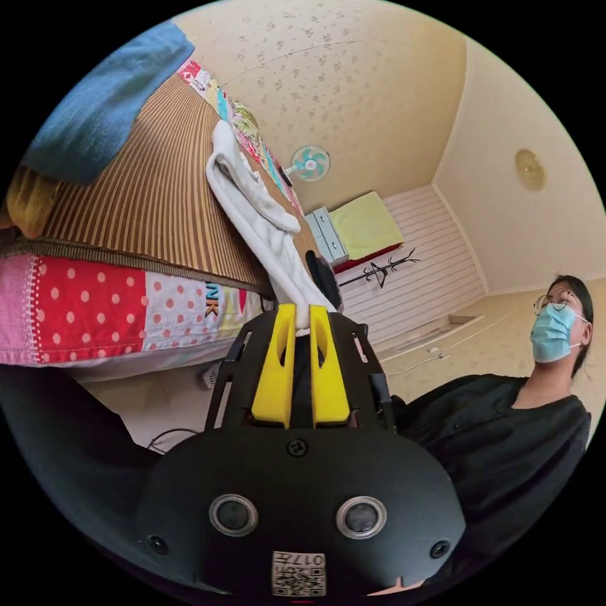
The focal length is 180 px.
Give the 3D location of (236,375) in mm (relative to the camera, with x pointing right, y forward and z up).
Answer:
(-31, 73, -30)

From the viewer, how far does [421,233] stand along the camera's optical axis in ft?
8.286

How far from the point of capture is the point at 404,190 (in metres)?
2.540

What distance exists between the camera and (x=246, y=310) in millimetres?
313

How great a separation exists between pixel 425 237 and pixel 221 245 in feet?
11.009

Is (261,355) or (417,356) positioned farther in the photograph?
(417,356)

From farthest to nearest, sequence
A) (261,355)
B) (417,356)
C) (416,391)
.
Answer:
(417,356)
(416,391)
(261,355)

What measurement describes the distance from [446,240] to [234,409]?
12.072ft

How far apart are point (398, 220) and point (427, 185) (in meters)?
1.143

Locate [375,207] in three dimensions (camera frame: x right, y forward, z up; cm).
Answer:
(111.2, 241.1, 160.2)

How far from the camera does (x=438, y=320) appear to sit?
2.524m

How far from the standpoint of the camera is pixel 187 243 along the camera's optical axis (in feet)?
0.675

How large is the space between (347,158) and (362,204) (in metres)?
0.860

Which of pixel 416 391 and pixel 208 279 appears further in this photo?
pixel 416 391

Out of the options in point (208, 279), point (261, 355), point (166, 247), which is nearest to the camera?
point (261, 355)

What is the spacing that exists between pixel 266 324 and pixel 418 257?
324.2 cm

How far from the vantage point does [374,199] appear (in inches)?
94.78

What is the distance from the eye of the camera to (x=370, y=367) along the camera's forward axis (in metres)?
0.079

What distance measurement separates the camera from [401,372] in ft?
4.603

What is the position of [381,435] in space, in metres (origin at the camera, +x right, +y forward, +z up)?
(0.026, 0.048, -0.042)

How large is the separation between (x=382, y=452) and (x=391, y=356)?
2161mm

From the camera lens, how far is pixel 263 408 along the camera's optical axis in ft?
0.207

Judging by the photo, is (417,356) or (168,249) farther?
(417,356)
